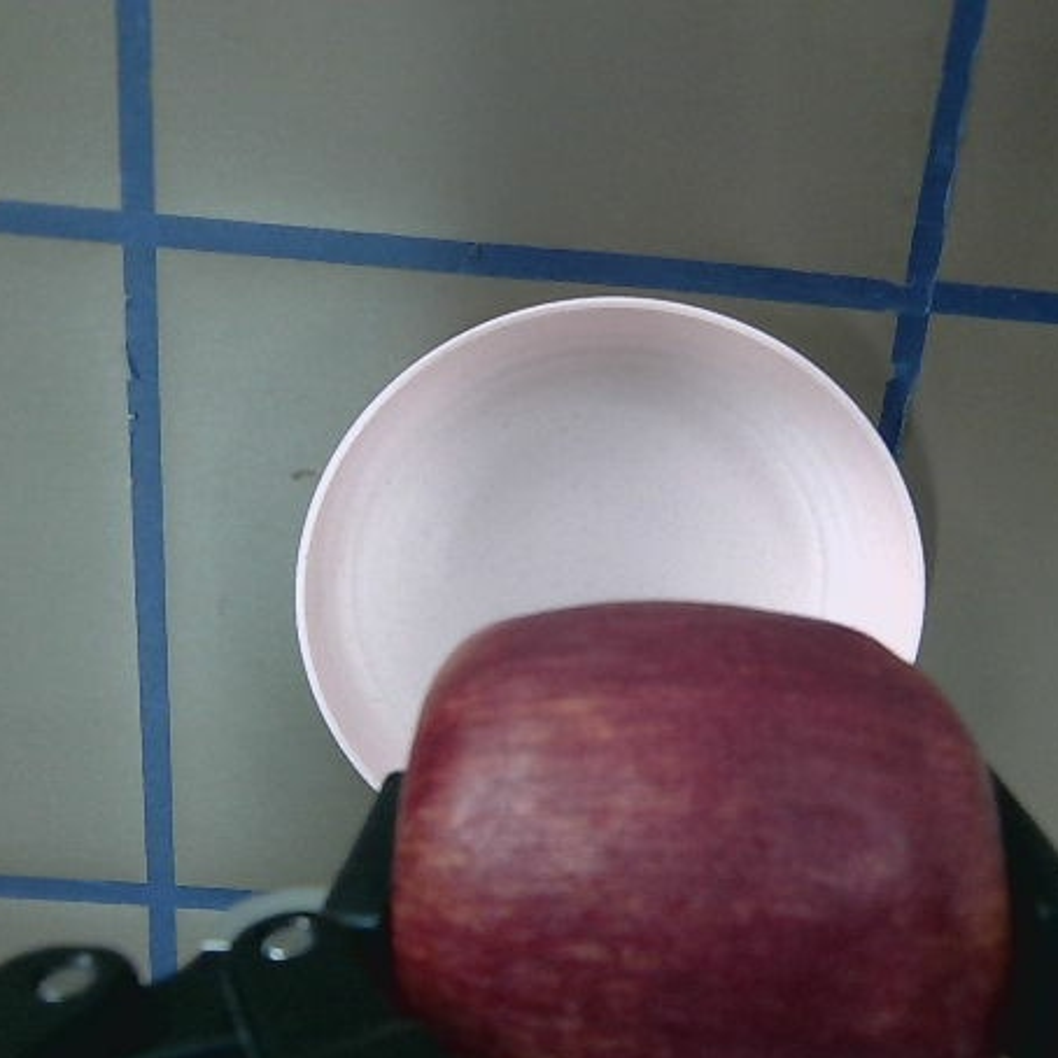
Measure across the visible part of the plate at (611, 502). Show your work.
Real span ≈ 18.3 cm
Edge pixels: (296, 584), (881, 445)
Apparent span = √((881 − 296)² + (584 − 445)²) = 601 px
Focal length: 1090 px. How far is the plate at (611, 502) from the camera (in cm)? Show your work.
Distance from the camera = focal length × real span ÷ apparent span = 1090 × 18.3 ÷ 601 = 33.2 cm
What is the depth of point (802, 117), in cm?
32.6
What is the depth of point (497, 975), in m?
0.11
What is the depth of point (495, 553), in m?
0.36
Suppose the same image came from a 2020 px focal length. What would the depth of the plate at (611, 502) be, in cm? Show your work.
Distance from the camera = focal length × real span ÷ apparent span = 2020 × 18.3 ÷ 601 = 61.5 cm
